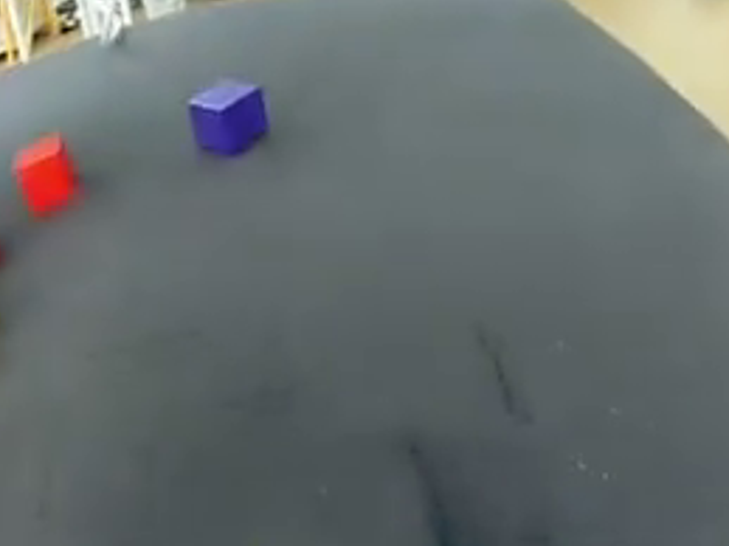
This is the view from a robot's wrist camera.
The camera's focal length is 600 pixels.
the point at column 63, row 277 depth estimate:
10.4 in
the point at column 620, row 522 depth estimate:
5.8 in
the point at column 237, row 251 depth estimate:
10.1 in
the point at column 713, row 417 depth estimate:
6.6 in
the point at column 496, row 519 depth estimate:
6.0 in
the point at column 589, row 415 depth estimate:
6.9 in
